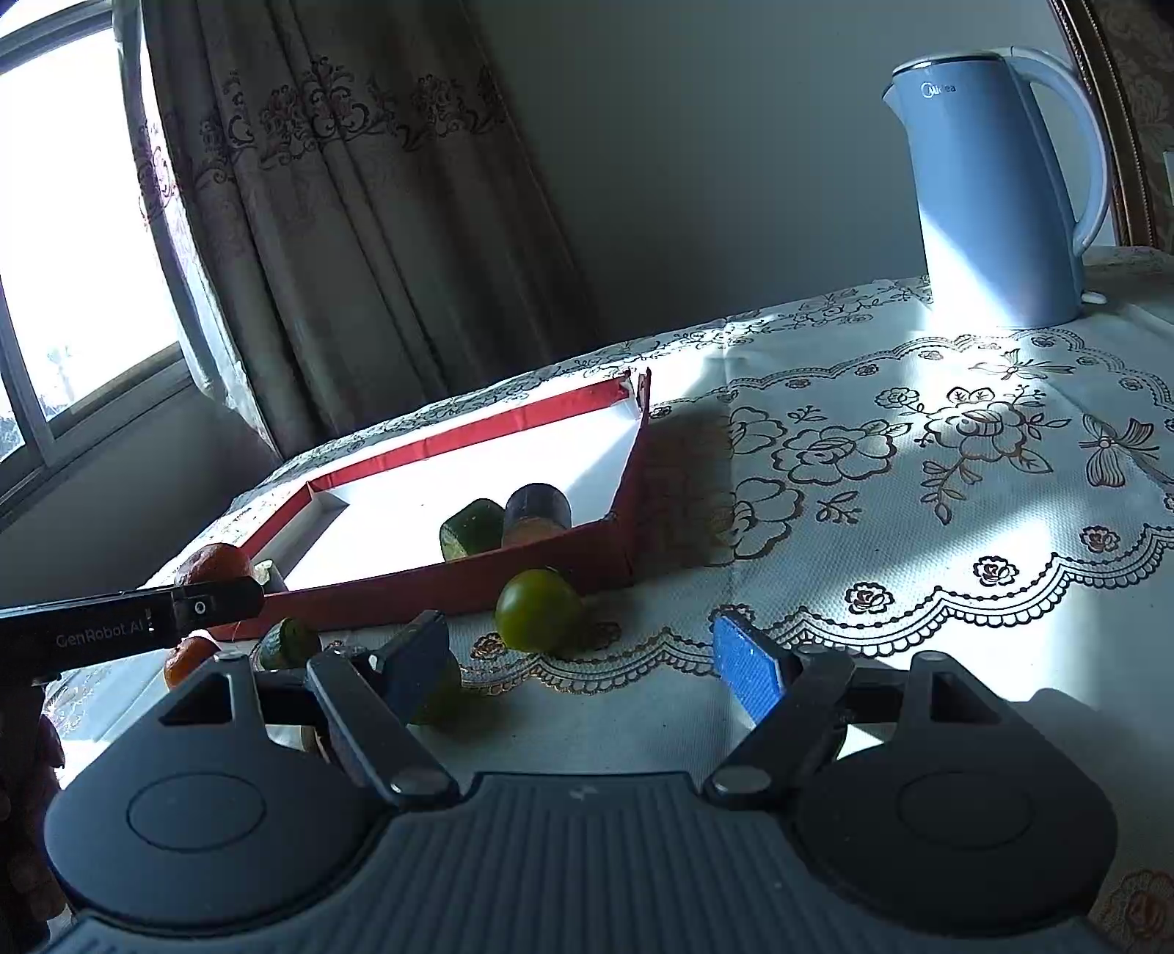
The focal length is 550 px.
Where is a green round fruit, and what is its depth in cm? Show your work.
Location: (538, 610)
Opposite edges: (518, 651), (557, 572)
Size in pixels = sqrt((557 - 518)^2 + (651 - 572)^2) = 88 px
True size: about 3.6 cm
Depth = focal length * true size / size in pixels = 550 * 3.6 / 88 = 22.5 cm
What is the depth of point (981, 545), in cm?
17.4
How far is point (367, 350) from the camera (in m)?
0.933
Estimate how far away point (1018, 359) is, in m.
0.282
